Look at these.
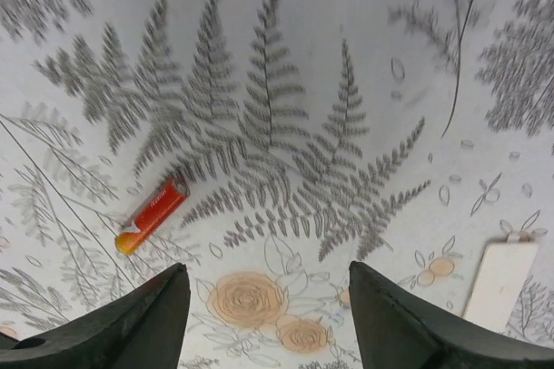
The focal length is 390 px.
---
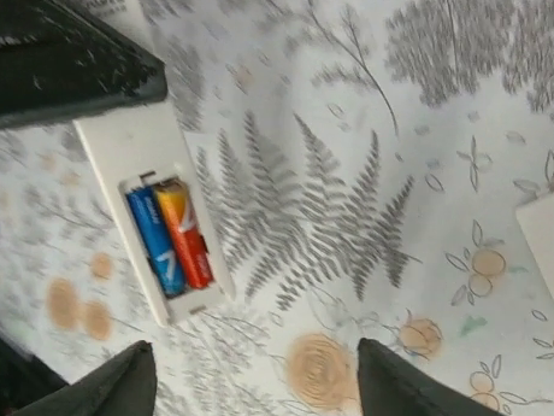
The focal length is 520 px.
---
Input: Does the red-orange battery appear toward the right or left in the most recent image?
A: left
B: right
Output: A: left
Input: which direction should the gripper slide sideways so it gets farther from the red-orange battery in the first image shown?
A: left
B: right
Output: B: right
